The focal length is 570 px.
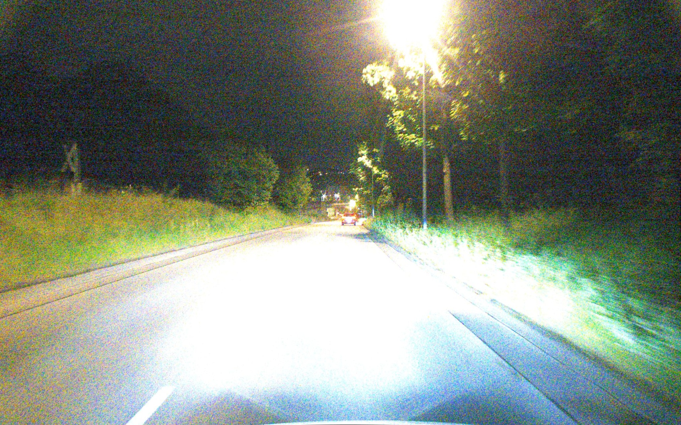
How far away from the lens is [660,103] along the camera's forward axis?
16.4m

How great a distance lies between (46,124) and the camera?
39.1 meters

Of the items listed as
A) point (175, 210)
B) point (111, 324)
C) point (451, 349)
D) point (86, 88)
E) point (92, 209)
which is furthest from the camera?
point (86, 88)

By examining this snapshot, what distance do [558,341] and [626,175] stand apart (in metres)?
16.8

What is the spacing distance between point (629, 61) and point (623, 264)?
3193 mm

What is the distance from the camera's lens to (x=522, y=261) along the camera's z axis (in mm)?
9283

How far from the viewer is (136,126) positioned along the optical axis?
5452 centimetres

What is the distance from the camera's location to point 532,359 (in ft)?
19.9

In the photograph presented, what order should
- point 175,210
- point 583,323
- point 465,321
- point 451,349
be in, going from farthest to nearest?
1. point 175,210
2. point 465,321
3. point 451,349
4. point 583,323

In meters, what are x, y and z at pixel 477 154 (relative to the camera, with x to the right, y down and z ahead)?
(8.45, -3.34, 36.92)

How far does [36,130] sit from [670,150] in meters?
37.9

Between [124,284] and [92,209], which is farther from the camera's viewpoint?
[92,209]

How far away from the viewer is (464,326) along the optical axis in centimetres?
775

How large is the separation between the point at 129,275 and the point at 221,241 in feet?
39.9

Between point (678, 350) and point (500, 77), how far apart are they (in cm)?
1313

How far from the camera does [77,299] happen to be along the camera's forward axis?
387 inches

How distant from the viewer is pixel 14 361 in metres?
5.81

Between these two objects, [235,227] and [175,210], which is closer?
[175,210]

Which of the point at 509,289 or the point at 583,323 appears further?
the point at 509,289

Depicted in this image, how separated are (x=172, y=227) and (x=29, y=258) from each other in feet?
32.8

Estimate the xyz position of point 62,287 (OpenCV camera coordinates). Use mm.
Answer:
(-5352, 1420, 10804)

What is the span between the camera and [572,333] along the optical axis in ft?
20.2

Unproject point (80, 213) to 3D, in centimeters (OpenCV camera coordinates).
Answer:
(-782, 11, 1685)
